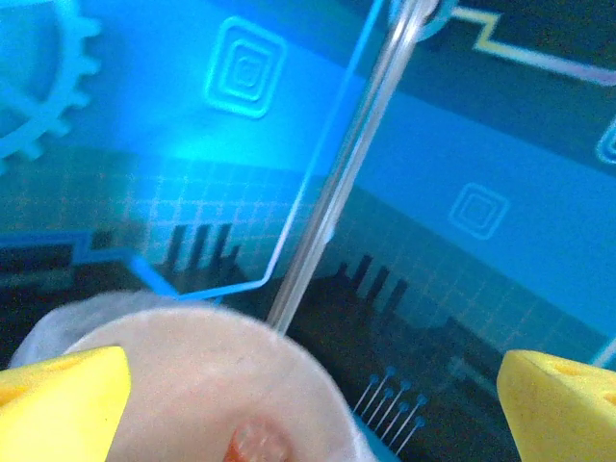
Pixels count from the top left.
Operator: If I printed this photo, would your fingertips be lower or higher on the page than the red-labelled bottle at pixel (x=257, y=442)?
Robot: higher
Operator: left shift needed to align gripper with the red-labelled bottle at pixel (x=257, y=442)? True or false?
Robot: true
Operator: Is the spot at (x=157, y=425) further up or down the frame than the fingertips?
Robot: down
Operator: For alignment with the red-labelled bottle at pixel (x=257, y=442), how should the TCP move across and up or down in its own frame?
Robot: 59 millimeters to the left, then 310 millimeters down
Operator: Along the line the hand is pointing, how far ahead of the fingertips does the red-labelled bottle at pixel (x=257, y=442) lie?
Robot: roughly 183 millimeters
